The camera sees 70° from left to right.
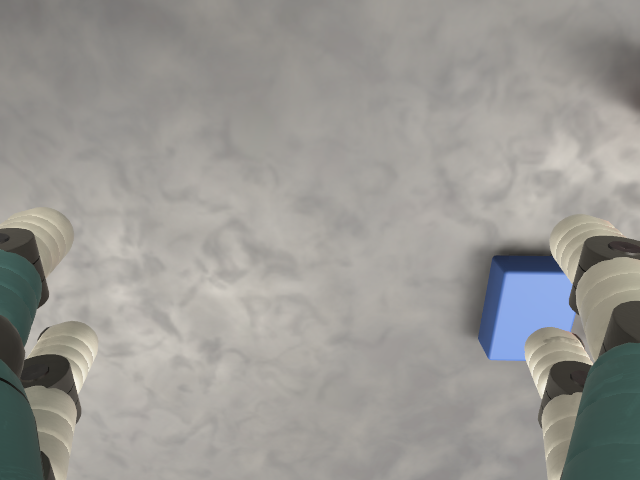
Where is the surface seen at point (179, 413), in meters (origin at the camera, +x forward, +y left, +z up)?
(0.425, 0.130, -0.161)

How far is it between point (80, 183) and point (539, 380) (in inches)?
12.87

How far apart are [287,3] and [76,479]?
48.0 cm

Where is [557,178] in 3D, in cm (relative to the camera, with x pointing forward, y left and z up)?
(33.4, -17.3, 4.5)

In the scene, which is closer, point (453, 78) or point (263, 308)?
point (453, 78)

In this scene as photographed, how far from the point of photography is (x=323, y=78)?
0.31 meters

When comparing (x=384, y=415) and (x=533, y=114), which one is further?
(x=384, y=415)

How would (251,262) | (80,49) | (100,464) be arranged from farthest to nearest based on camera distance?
(100,464)
(251,262)
(80,49)

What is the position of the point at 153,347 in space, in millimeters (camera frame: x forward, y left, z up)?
(395, 143, -93)

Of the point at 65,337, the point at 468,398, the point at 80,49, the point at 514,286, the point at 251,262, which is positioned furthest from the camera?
the point at 468,398

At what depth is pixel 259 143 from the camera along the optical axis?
1.067 feet

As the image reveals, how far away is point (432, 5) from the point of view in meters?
0.29

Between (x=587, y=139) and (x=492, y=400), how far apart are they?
0.24 metres

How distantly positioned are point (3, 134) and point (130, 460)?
318 millimetres

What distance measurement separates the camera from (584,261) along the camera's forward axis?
10.4 centimetres

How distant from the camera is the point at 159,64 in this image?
0.999 ft

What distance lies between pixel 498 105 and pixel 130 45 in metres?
0.25

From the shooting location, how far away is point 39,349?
127mm

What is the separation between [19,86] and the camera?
12.23 inches

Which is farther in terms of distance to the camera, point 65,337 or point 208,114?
point 208,114

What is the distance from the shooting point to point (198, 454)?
445mm

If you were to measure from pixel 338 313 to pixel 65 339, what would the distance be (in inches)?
10.51

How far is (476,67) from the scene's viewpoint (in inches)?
11.98
